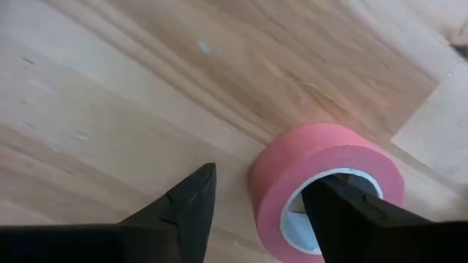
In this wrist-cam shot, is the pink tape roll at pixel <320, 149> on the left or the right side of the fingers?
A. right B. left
A

